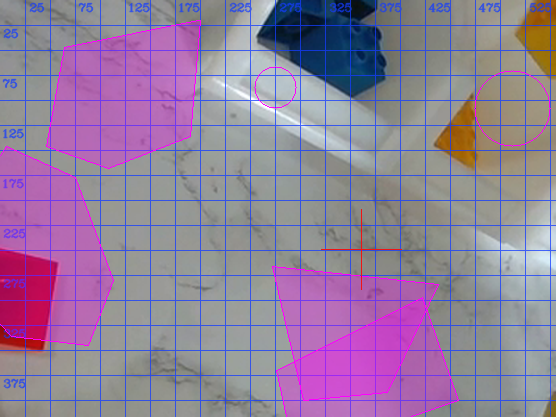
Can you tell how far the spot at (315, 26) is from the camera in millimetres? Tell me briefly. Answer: About 344 millimeters from the camera.
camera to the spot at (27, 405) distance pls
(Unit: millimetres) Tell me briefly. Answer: Around 216 millimeters.
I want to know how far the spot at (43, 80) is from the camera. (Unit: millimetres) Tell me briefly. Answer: Maybe 255 millimeters.
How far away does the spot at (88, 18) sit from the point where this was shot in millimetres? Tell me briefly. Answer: The spot at (88, 18) sits about 278 millimeters away.
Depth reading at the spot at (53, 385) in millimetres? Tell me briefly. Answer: It's roughly 224 millimeters from the lens.
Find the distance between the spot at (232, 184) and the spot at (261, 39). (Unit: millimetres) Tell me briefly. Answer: Around 91 millimeters, point to point.
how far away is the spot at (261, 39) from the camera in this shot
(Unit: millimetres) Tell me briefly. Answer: The camera is 348 millimeters from the spot at (261, 39).
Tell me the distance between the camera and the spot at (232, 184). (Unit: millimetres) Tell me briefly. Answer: Roughly 309 millimeters from the viewpoint.
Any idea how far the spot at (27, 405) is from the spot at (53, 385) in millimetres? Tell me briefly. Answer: They're about 12 millimeters apart.
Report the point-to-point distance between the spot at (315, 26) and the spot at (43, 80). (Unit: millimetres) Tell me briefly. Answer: Looks like 154 millimeters.
